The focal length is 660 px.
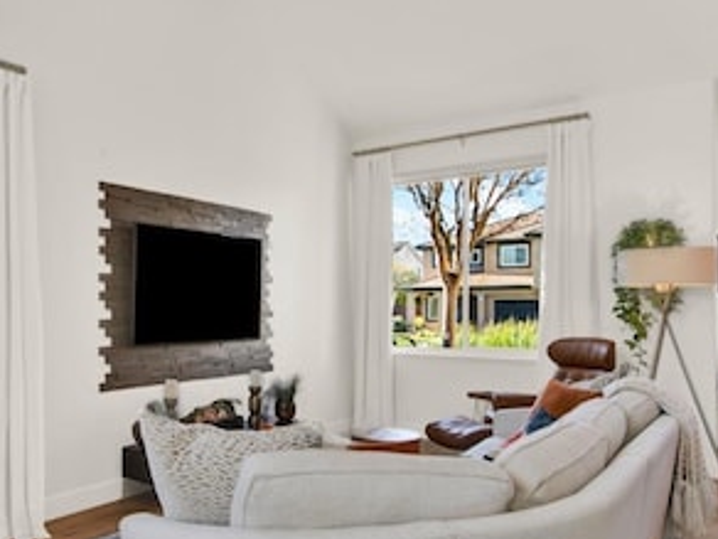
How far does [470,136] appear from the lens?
603cm

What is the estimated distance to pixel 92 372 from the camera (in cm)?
351

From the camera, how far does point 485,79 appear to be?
5552mm

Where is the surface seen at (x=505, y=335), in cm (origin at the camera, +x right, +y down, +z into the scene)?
(114, 58, 603)

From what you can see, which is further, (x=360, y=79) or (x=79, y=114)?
(x=360, y=79)

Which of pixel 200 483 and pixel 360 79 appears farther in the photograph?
pixel 360 79

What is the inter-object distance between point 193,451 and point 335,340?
4535 mm

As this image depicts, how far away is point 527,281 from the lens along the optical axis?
5996 mm

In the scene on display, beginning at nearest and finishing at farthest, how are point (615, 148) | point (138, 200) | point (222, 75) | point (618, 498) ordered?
point (618, 498) < point (138, 200) < point (222, 75) < point (615, 148)

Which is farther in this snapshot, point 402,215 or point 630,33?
point 402,215

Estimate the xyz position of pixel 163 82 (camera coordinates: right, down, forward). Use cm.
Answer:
(-126, -119, 413)

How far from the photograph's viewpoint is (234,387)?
15.3ft

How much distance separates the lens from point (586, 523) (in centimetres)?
159

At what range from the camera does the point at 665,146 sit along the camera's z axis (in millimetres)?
5464

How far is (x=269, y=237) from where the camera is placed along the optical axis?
515 cm

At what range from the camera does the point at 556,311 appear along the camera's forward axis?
5493mm

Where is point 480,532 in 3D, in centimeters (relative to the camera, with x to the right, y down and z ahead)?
(23, 53, 140)

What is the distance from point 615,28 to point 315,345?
3.03 m

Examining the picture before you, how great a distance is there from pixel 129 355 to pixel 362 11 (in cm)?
295

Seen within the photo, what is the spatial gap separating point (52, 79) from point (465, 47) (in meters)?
3.04

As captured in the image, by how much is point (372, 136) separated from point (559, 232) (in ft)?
6.11

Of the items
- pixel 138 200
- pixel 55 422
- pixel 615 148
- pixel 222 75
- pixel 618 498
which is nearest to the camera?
pixel 618 498

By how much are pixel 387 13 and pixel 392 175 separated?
1.63 metres
